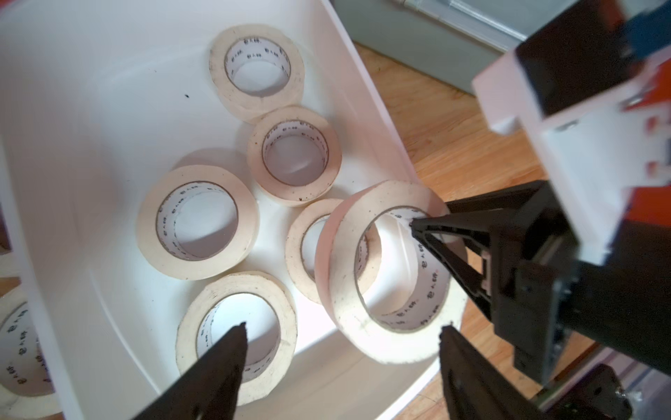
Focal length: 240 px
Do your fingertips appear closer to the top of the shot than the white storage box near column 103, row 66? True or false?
False

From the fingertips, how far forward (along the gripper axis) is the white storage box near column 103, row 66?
254 millimeters

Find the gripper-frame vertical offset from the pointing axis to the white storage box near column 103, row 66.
98 millimeters up

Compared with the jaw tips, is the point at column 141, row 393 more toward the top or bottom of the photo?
Bottom

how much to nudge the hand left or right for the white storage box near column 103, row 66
278 millimeters left

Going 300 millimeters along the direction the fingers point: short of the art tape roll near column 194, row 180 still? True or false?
False

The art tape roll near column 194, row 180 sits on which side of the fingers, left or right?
Left

